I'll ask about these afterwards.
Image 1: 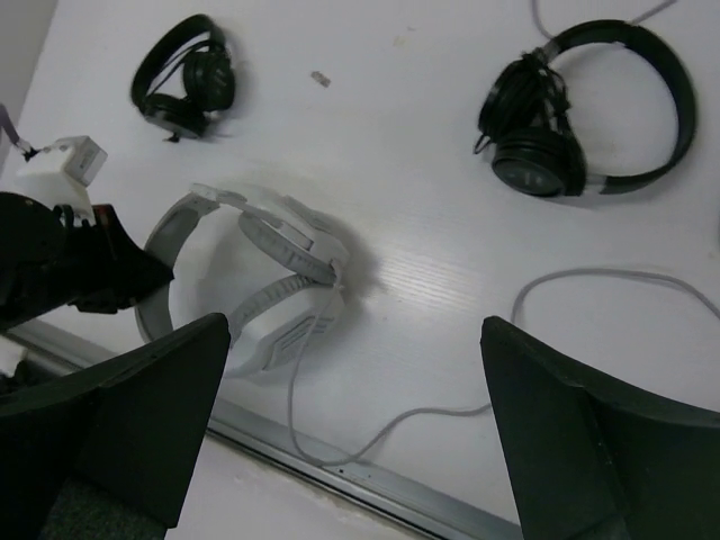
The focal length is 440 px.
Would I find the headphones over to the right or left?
right
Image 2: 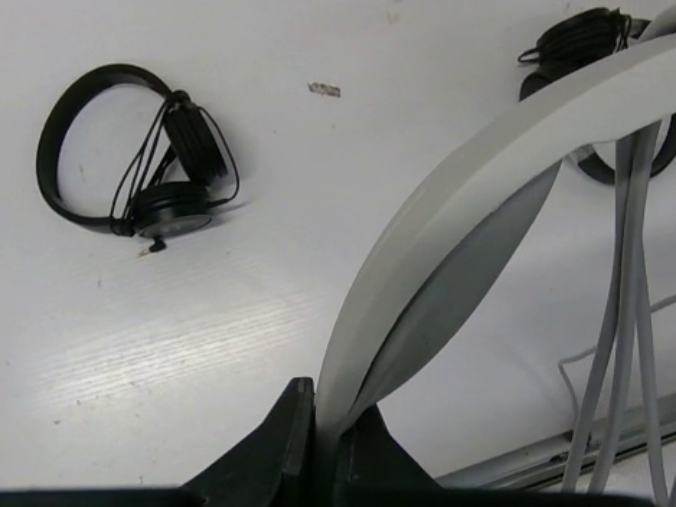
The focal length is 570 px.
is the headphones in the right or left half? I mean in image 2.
left
